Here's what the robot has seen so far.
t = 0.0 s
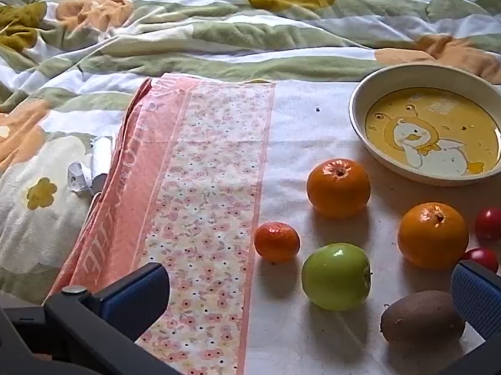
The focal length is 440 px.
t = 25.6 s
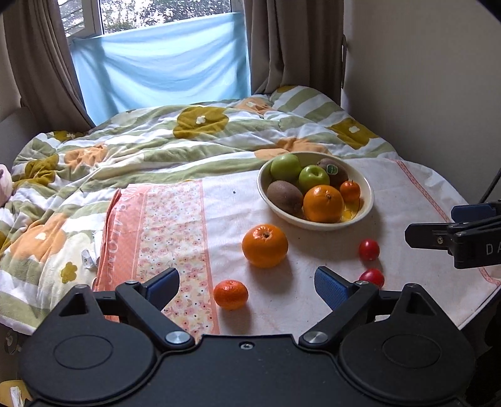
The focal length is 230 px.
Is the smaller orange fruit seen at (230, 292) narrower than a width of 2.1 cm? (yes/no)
No
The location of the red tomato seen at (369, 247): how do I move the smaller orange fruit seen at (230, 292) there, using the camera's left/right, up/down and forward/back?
Right 18.7 cm / up 4.1 cm / forward 4.0 cm
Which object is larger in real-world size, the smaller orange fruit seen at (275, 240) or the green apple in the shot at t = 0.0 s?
The green apple
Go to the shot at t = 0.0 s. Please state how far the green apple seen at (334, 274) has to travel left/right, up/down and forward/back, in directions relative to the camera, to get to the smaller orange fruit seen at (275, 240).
Left 4.7 cm / up 2.0 cm / forward 3.8 cm
